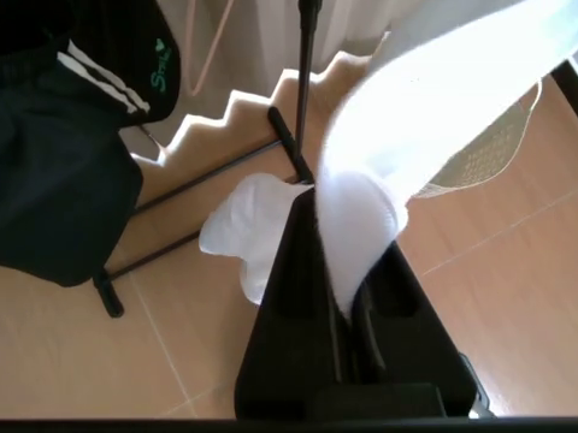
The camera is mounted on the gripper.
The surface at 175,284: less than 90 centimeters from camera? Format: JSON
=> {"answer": false}
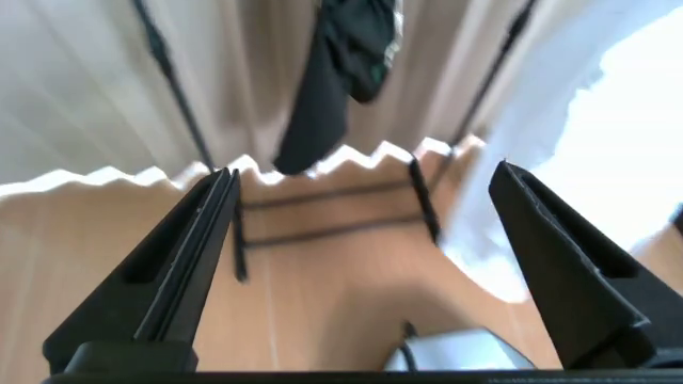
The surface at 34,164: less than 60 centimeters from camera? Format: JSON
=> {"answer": false}
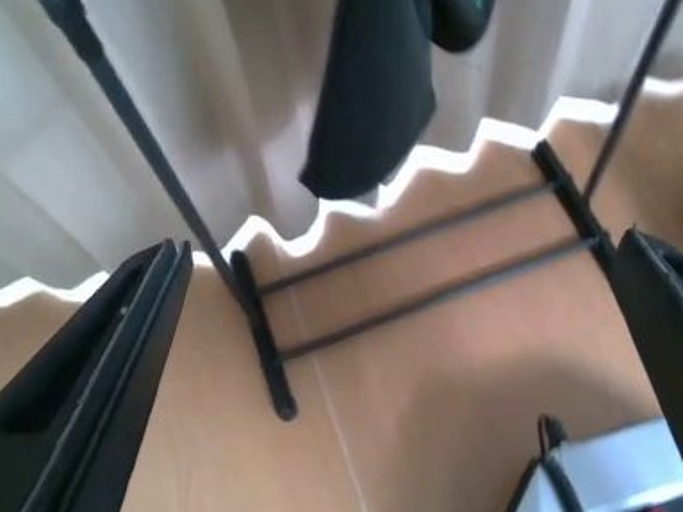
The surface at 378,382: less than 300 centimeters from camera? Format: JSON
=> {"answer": true}
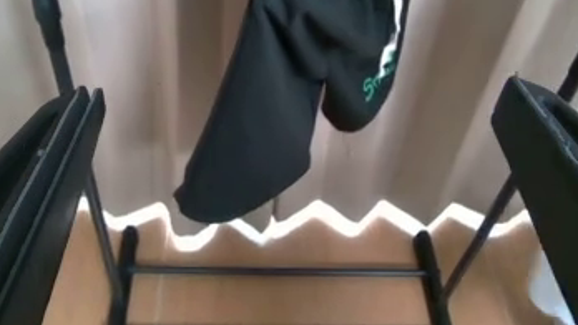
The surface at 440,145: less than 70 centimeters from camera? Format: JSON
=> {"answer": false}
